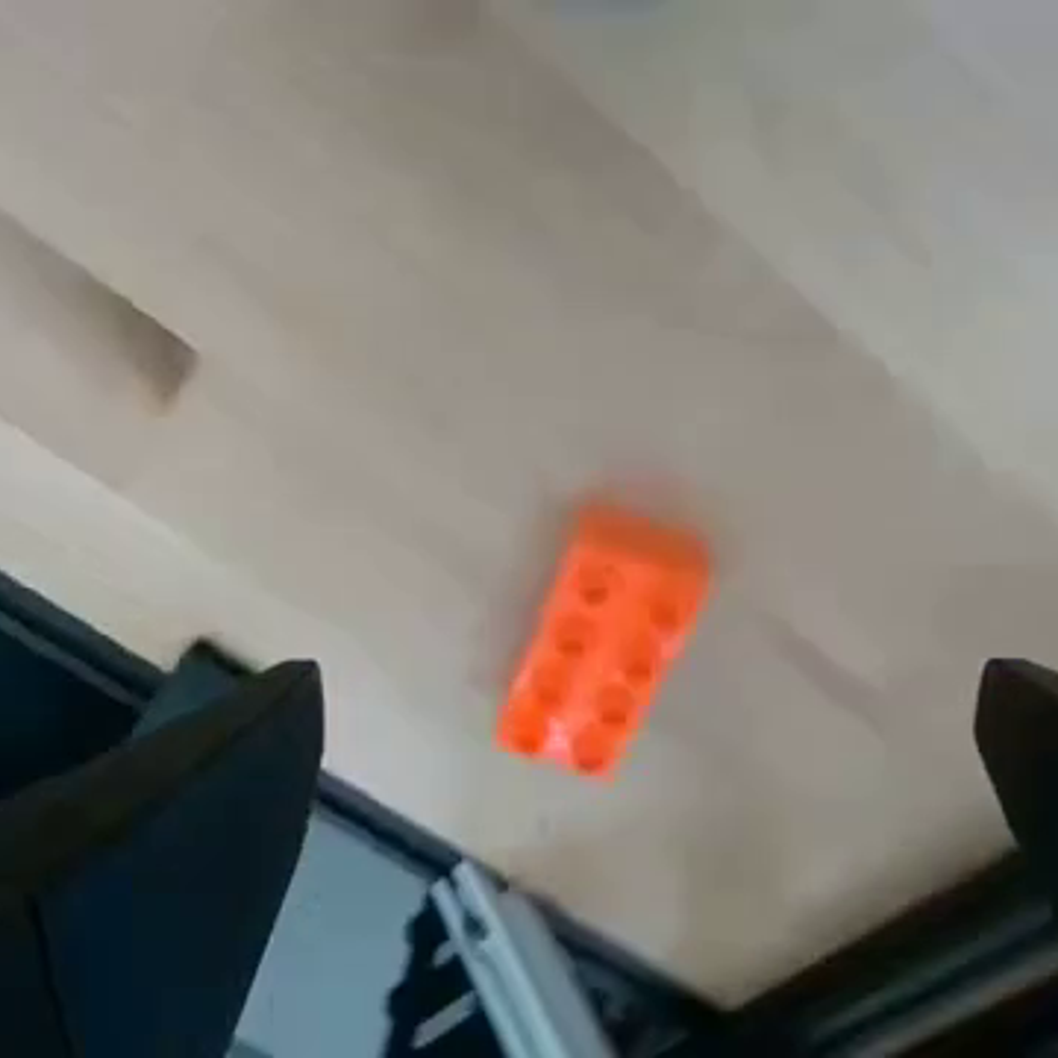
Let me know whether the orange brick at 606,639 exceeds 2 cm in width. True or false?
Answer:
True.
